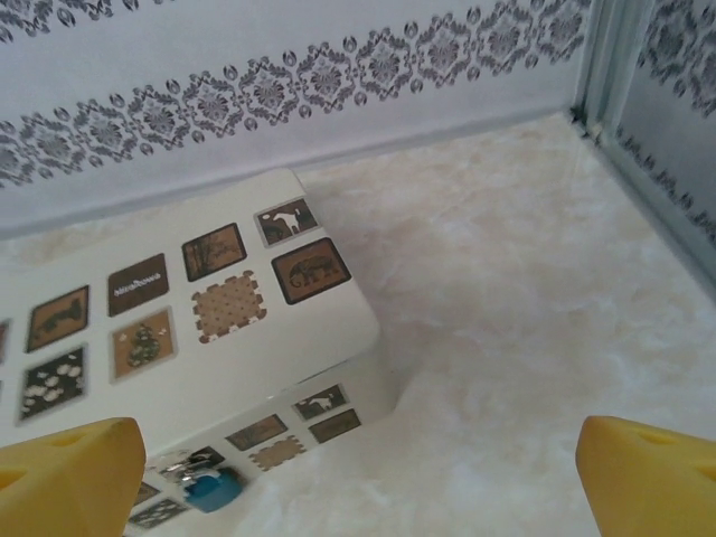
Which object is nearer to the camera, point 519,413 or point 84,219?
point 519,413

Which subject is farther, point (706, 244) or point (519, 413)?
point (706, 244)

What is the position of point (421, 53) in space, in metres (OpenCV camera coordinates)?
(0.062, -0.218, 0.434)

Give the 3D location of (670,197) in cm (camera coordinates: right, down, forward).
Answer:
(28.8, -7.0, 40.1)

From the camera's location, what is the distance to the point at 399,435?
0.270 metres

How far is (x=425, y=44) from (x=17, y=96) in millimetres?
401

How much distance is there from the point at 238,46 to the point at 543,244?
329mm

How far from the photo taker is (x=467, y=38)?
0.427 meters

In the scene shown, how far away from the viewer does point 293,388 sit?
0.212m

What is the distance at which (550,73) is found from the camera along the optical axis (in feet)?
1.505

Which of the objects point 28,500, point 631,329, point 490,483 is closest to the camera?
point 28,500

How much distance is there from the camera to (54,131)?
45.2cm

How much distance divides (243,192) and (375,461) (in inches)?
7.92

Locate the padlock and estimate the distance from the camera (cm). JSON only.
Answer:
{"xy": [210, 489], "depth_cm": 23.8}

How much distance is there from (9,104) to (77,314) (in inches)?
11.96

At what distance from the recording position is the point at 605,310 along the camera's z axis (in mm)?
298

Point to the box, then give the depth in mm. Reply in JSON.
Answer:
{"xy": [190, 336], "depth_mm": 240}

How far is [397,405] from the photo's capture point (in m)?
0.283

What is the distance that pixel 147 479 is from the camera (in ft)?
0.721
